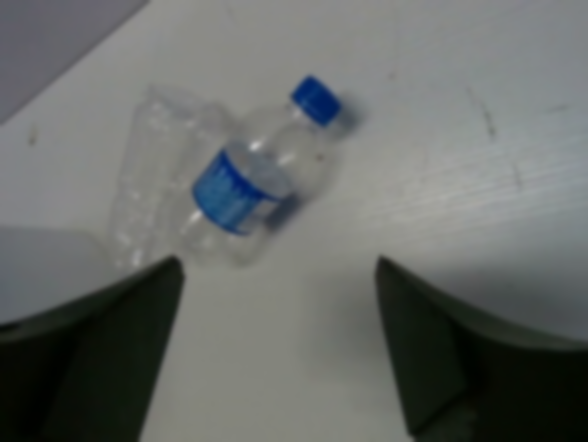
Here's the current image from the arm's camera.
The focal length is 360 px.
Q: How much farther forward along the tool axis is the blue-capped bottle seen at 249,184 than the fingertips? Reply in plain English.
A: 8.7 centimeters forward.
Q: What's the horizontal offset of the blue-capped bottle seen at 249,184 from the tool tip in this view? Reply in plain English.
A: For the blue-capped bottle seen at 249,184: 2.3 centimeters left.
